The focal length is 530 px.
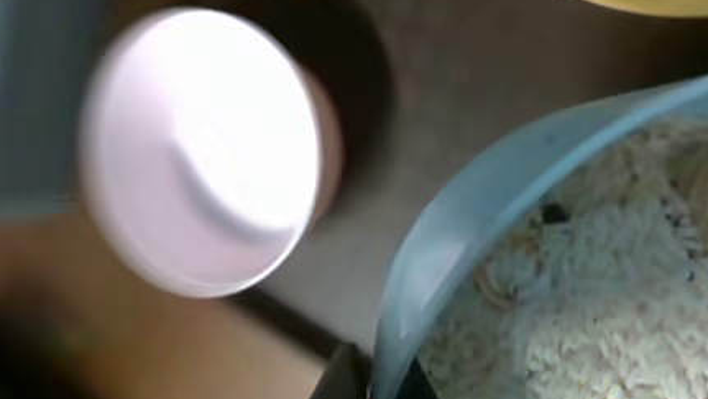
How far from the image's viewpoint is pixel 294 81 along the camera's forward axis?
0.205 meters

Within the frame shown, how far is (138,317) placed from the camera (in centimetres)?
32.1

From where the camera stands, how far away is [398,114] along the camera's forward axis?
0.237 metres

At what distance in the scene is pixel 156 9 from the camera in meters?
0.288

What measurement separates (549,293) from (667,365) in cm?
3.1

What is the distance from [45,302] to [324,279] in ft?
0.697

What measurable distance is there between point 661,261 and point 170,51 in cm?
21.2

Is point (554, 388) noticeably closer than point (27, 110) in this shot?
Yes

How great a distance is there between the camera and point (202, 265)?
0.820 ft

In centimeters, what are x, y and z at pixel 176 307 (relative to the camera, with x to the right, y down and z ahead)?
(-10.1, 6.2, 30.7)

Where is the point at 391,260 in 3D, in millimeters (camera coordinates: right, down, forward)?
(18, 28, 246)

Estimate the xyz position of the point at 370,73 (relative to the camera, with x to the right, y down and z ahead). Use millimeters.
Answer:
(8, -57, 240)

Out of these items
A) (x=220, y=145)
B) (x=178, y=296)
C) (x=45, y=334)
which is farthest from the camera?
(x=45, y=334)

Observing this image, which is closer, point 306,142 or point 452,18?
point 452,18

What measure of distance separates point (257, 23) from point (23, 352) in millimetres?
285

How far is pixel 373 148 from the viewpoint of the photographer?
0.244 metres

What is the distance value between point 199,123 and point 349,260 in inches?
4.07

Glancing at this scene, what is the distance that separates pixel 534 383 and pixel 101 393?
0.313m

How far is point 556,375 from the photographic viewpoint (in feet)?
0.389

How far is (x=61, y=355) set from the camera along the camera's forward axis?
0.354 meters

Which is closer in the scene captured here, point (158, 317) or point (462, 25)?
point (462, 25)

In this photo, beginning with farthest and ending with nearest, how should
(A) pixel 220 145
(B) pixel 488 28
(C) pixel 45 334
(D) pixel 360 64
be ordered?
(C) pixel 45 334 → (A) pixel 220 145 → (D) pixel 360 64 → (B) pixel 488 28

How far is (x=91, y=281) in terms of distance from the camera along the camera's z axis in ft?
1.096
